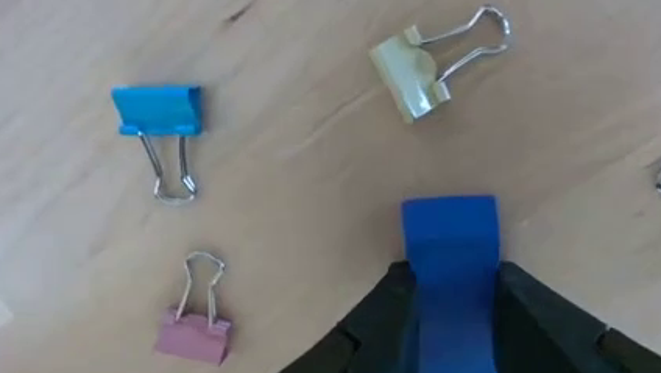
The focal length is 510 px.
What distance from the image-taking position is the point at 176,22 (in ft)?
0.334

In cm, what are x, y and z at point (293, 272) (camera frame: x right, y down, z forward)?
(-0.8, 1.9, 11.2)

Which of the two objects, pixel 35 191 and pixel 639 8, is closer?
pixel 639 8

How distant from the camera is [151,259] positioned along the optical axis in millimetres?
116

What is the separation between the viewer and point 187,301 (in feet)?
0.384

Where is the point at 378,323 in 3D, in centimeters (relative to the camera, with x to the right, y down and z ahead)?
(0.7, 2.0, 7.4)

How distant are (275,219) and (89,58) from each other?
48 mm

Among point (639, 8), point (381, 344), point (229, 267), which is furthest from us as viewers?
point (229, 267)

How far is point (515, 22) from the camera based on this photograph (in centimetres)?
9.2

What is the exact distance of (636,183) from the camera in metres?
0.096

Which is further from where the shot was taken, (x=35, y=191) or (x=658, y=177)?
(x=35, y=191)

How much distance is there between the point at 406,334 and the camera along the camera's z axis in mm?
72

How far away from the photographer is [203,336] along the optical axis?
11.7cm

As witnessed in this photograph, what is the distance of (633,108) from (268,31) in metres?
0.073

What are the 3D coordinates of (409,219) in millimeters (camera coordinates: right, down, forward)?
(16, 6, 99)

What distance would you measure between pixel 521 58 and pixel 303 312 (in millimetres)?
71

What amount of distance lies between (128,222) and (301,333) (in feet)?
0.146

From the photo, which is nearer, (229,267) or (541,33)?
(541,33)

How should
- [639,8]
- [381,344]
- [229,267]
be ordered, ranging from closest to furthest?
[381,344]
[639,8]
[229,267]

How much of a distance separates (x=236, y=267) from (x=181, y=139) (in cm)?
3.0

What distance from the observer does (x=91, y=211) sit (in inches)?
4.51

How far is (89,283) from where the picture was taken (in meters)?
0.119
